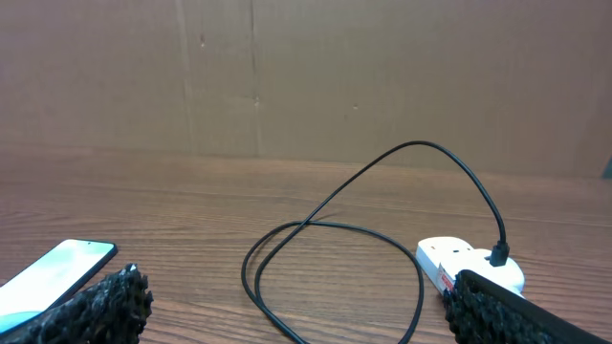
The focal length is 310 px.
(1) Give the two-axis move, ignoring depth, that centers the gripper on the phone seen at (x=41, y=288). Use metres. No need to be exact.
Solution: Left: 0.27 m, then down: 0.17 m
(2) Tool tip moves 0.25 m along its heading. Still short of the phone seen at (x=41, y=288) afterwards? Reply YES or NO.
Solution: NO
